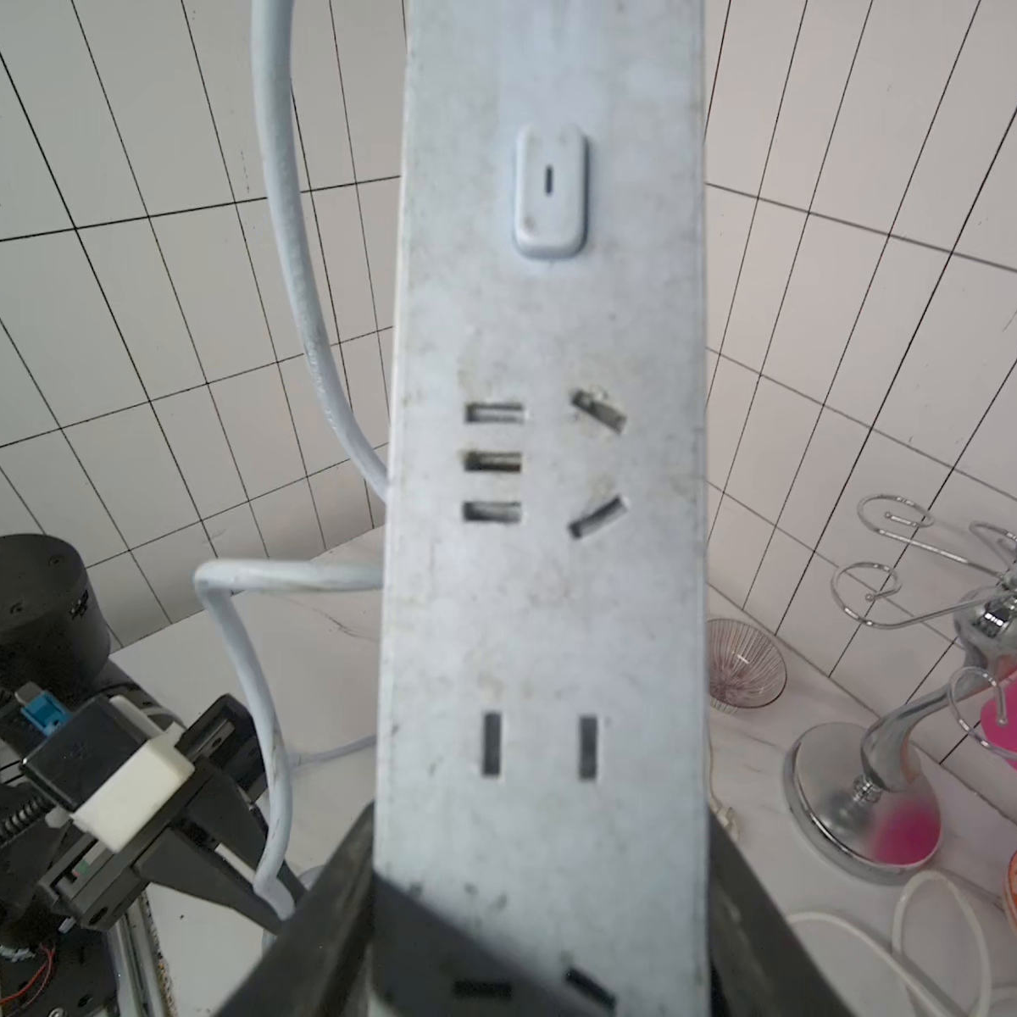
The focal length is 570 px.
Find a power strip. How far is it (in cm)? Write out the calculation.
Location: (545, 573)
Edge pixels: (386, 508), (705, 508)
Size in the image = 705 - 386 = 319 px
Physical size ≈ 4.2 cm
Depth = focal length × physical size / size in the image = 570 × 4.2 / 319 = 7.5 cm
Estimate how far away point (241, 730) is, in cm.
29.5
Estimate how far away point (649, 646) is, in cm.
7.3
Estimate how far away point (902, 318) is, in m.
0.51
